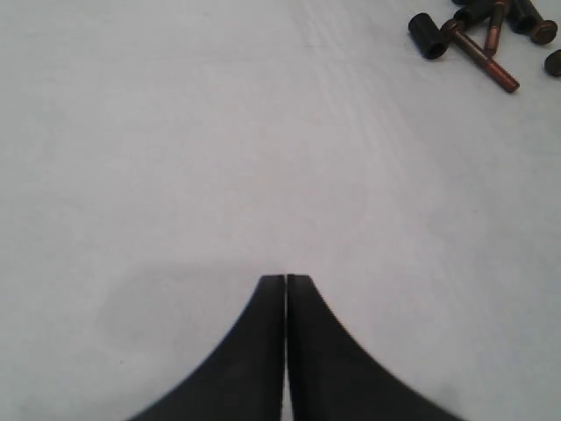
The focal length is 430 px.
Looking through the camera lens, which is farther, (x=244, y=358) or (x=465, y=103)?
(x=465, y=103)

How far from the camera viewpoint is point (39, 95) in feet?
0.896

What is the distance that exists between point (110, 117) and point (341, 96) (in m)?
0.151

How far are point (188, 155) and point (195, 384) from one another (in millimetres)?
203

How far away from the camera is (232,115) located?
0.927 ft

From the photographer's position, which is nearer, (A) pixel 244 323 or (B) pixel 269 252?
(A) pixel 244 323

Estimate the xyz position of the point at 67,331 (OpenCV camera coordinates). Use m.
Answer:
(-0.095, 0.062, 0.196)

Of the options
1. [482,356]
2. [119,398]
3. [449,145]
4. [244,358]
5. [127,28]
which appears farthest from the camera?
[127,28]

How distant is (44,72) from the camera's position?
0.935 feet

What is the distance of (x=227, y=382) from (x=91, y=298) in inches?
6.28

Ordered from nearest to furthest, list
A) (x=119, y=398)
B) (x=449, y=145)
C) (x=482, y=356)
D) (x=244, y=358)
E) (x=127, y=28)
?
(x=244, y=358) → (x=119, y=398) → (x=482, y=356) → (x=449, y=145) → (x=127, y=28)

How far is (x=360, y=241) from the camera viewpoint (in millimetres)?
236

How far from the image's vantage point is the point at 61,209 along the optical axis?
0.753 feet

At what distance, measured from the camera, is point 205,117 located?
27.9 cm

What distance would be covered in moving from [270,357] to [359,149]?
21.0cm

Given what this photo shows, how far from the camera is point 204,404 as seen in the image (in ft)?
0.204

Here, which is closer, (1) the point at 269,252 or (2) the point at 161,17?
(1) the point at 269,252

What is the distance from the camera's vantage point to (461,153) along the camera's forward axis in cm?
28.1

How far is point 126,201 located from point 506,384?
209mm

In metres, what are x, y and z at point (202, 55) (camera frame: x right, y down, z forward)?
(-0.057, -0.097, 0.311)

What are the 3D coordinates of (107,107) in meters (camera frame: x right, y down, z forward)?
(-0.109, -0.053, 0.274)

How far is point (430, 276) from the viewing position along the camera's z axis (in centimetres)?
22.9

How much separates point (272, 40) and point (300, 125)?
8.6cm
